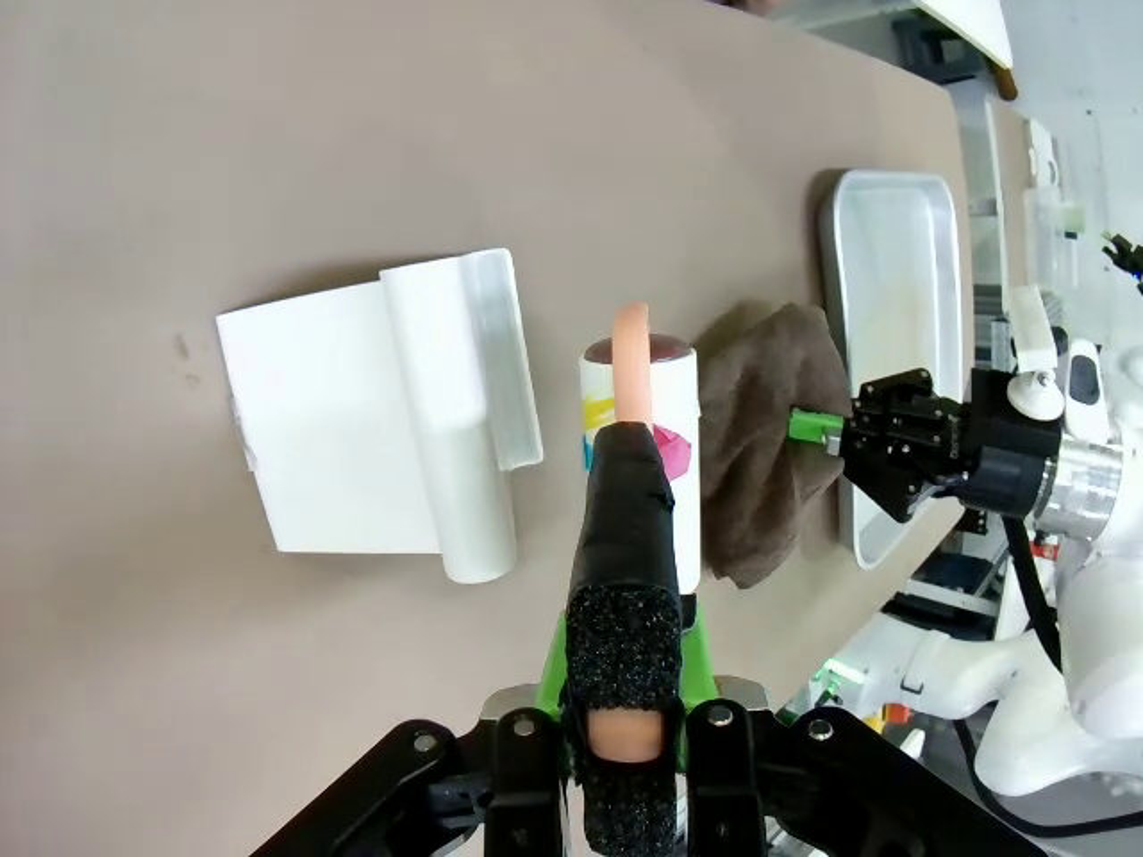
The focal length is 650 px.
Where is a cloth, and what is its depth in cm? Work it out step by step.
Pixel: (759, 436)
Edge pixels: (771, 311), (778, 567)
Span in the image = √((778 - 771)² + (567 - 311)²) = 256 px
True span ≈ 17.6 cm
Distance = focal length × true span / span in the image = 650 × 17.6 / 256 = 44.7 cm
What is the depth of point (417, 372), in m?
0.20
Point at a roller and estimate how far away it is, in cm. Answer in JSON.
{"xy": [638, 402], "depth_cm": 18.3}
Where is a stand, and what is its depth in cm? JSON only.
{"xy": [386, 418], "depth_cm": 22.1}
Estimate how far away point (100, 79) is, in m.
0.18
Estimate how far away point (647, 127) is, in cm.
35.5
